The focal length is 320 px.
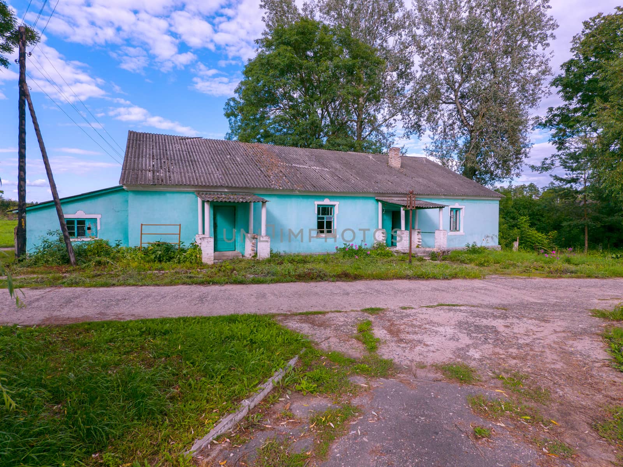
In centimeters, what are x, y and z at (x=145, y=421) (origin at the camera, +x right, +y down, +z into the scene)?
(-143, 161, 271)

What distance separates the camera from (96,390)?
9.67ft

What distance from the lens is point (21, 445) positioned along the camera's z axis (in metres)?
2.30

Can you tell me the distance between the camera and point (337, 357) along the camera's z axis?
3.96 meters

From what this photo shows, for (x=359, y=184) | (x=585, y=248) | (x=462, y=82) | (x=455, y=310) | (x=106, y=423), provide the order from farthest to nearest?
(x=462, y=82) > (x=585, y=248) > (x=359, y=184) > (x=455, y=310) > (x=106, y=423)

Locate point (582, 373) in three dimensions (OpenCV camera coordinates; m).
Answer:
(3.13, 1.62, 3.65)

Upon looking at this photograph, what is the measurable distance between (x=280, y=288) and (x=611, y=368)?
6.02 meters

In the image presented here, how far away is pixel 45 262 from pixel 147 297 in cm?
657

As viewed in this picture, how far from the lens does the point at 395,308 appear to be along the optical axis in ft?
20.2

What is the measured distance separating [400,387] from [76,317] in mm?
5217

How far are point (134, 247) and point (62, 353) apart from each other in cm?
870

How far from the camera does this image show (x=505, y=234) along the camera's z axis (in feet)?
66.1

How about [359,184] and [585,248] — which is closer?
[359,184]

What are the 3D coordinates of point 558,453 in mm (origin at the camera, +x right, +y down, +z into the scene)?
(1906, 1702, 2443)

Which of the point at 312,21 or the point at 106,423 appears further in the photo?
the point at 312,21

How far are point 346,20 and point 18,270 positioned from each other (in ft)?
86.5

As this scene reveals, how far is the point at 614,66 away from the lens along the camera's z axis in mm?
13805

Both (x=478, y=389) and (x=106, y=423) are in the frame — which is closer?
(x=106, y=423)

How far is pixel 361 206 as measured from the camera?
50.1ft

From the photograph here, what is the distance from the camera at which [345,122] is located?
25062 mm

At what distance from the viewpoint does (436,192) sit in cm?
1678

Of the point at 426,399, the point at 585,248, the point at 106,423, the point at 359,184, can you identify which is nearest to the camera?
the point at 106,423

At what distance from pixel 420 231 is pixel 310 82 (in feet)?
48.4
